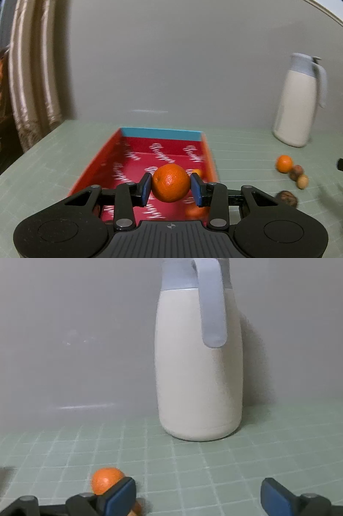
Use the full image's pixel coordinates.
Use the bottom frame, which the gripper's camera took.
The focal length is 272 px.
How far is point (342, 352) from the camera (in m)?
0.507
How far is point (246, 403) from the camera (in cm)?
51.4
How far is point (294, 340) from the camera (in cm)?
48.3
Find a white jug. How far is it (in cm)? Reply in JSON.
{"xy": [200, 358], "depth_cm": 33.4}
